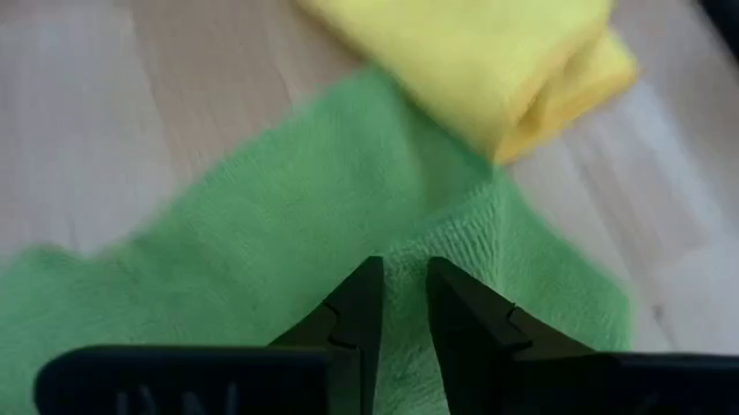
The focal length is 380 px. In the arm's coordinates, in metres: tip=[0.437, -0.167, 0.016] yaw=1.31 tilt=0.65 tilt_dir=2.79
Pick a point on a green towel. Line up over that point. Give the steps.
Green towel: pixel (403, 249)
Going straight down, the gripper lands at: (403, 279)
Gap right in the picture ≈ 0.001 m
Gap up in the picture ≈ 0.009 m
Picture right, in the arm's axes = (cos(yaw), sin(yaw)) = (cos(1.31), sin(1.31)) = (0.258, 0.966)
Picture up, in the arm's axes = (-sin(yaw), cos(yaw)) = (-0.966, 0.258)
Move = gap right × picture right + gap up × picture up = 0.001 × (0.258, 0.966) + 0.009 × (-0.966, 0.258) = (-0.008, 0.003) m
Goal = tip + move = (0.437, -0.167) + (-0.008, 0.003) = (0.429, -0.164) m
Length of the move = √((-0.008)² + 0.003²) = 0.009 m
Lined up already (within 0.02 m)? 0.009 < 0.02, so yes
